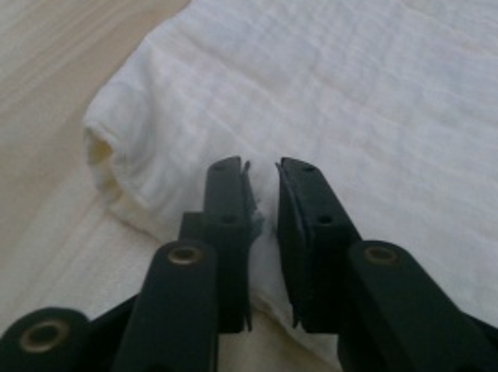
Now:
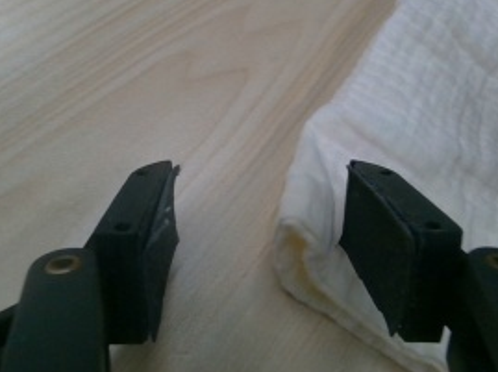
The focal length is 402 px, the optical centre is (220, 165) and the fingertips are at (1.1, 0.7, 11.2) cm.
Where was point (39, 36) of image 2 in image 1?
out of view
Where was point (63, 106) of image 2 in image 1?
[26, 77]
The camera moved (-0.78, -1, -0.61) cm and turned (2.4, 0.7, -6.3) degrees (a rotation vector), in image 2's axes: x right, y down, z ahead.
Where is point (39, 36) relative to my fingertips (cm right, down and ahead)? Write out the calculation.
In image 1: out of view, so can't triangulate
Depth by eye ≈ 14.7 cm
Right of the camera = (x - centre x) * depth / focal length = (39 - 220) * 14.7 / 402 = -6.6 cm
Down from the camera = (y - centre y) * depth / focal length = (36 - 165) * 14.7 / 402 = -4.7 cm
Offset = (right, down, depth) - fingertips = (-6.6, -4.7, 14.7) - (1.1, 0.7, 11.2) = (-7.7, -5.4, 3.5) cm
Would the fingertips close on that exact spot? no
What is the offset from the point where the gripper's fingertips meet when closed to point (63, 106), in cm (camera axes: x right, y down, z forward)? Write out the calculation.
In image 1: (26, 77)
Lens distortion: small
Corrected for the turn = (26, 77) rotated by (-2.4, -0.7, 6.3) degrees = (32, 73)
Parallax in y = 73 - 106 = -33 px
Pixels from centre = 73 - 165 = -92 px
Depth = (focal length * move down - pixels from centre * move ahead) / parallax = (402 * (-1) - (-92) * (-0.61)) / (-33) = (-402 - 56.12) / (-33) = -458.12 / (-33) = 13.9 cm
Right of the camera = (x - centre x) * depth / focal length = (63 - 220) * 13.9 / 402 = -5.4 cm
Down from the camera = (y - centre y) * depth / focal length = (106 - 165) * 13.9 / 402 = -2.0 cm
Offset = (right, down, depth) - fingertips = (-5.4, -2.0, 13.9) - (1.1, 0.7, 11.2) = (-6.5, -2.7, 2.7) cm
Would the fingertips close on that exact spot? no
